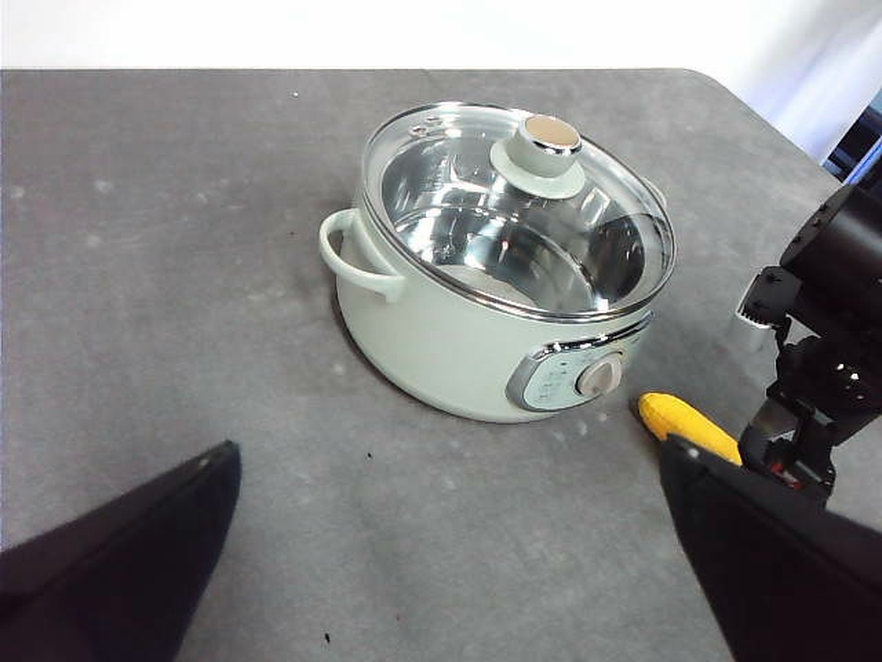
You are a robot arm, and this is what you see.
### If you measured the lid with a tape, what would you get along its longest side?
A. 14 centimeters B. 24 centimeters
B

